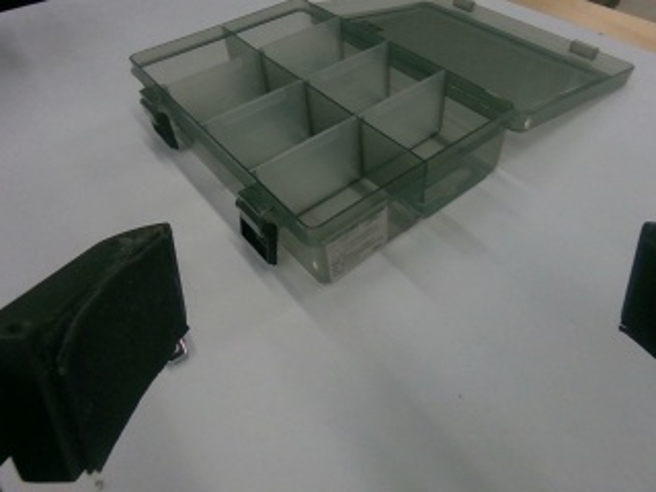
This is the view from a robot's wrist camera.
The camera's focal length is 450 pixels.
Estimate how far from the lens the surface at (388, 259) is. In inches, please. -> roughly 8.5 inches
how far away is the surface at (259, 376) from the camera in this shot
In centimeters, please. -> roughly 18.5 centimeters
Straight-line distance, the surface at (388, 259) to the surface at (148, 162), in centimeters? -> roughly 16.4 centimeters
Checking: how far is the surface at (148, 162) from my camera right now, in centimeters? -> roughly 28.3 centimeters
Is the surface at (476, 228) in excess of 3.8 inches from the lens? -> yes
